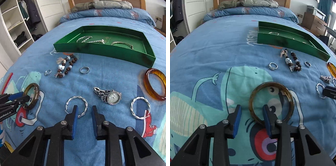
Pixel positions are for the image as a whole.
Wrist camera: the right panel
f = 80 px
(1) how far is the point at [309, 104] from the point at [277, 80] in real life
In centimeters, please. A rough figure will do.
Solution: I get 8 centimeters.
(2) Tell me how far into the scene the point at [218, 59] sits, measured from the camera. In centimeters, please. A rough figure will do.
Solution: The camera is 17 centimeters from the point at [218, 59].
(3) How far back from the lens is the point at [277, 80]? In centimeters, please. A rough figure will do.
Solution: I'd estimate 14 centimeters.
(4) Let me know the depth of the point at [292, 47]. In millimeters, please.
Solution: It's roughly 200 millimeters from the lens.
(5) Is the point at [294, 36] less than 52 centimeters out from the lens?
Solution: yes
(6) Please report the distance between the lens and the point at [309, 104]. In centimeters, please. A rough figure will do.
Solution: It's about 12 centimeters away.
